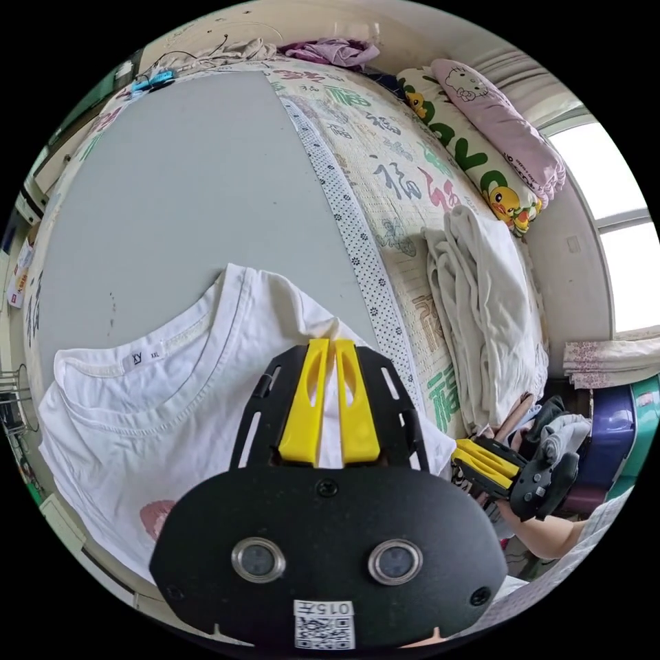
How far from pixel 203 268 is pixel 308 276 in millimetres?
88

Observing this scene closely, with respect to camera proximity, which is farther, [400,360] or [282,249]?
[400,360]

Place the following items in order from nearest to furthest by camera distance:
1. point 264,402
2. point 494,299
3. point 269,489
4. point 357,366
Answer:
point 269,489 → point 264,402 → point 357,366 → point 494,299

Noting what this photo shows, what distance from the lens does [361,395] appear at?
0.082m

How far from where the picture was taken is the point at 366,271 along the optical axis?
185mm

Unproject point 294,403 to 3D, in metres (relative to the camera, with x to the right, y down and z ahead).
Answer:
(-0.016, 0.028, 0.078)

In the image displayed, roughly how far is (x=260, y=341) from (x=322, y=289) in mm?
69

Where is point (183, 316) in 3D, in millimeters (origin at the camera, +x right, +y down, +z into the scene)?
(-110, -15, 118)

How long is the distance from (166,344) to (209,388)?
46mm

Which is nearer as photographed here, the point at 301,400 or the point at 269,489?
the point at 269,489

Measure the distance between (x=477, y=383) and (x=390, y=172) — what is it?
0.344 metres

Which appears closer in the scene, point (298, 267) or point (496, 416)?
point (298, 267)

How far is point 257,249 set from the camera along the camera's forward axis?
0.476 feet

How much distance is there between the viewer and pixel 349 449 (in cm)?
6.2

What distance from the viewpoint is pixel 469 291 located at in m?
0.203

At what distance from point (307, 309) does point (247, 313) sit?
0.047 m

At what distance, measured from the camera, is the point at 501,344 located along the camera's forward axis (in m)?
0.198

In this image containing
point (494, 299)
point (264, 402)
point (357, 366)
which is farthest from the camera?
point (494, 299)

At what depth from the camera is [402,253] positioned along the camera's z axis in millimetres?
210

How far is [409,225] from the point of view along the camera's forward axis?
0.223 meters

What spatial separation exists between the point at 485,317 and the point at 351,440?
238 mm

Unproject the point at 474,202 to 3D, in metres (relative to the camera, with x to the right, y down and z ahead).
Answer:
(0.396, -0.372, 0.367)

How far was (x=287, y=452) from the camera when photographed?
0.198ft
